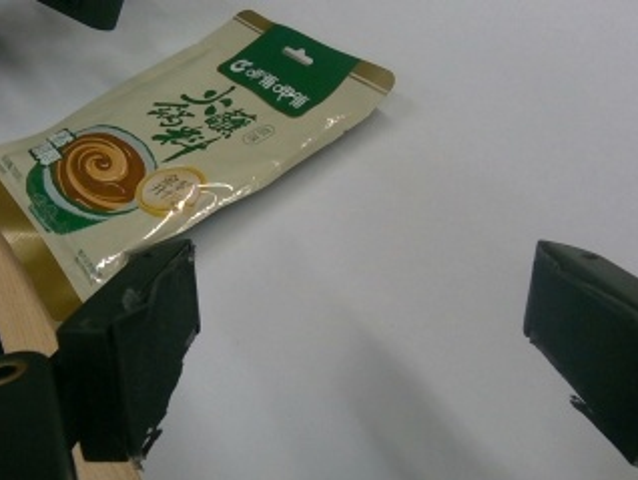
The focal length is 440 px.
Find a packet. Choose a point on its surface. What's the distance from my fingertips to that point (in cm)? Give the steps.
Where the fingertips would meet: pixel (358, 266), depth ~ 11.2 cm
Packet: pixel (193, 135), depth ~ 21.0 cm
Ahead = object depth - fingertip depth = 21.0 - 11.2 = 9.8 cm
Right of the fingertips ~ -7.2 cm
Down from the fingertips ~ -5.7 cm
Straight-line distance = sqrt(ahead**2 + right**2 + down**2) = sqrt(9.8**2 + (-7.2)**2 + (-5.7)**2) = 13.4 cm
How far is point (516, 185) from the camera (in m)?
0.20
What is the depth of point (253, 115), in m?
0.22
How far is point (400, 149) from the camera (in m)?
0.21
